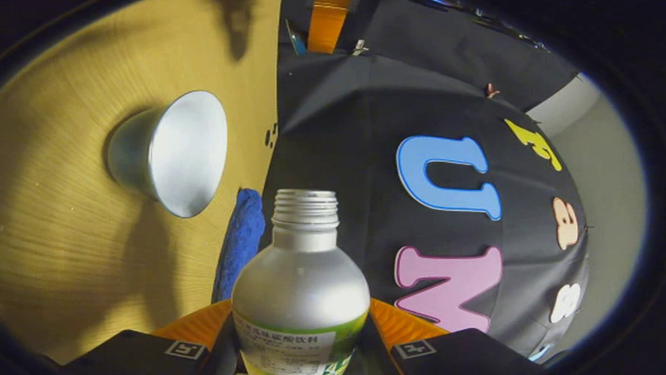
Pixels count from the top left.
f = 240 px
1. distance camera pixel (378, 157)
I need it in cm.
58.5 centimeters.
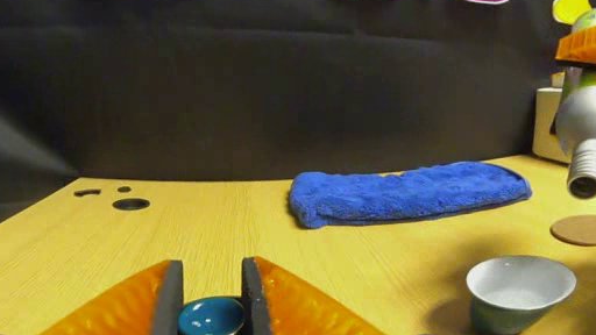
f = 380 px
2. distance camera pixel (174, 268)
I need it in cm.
13.8 centimeters.
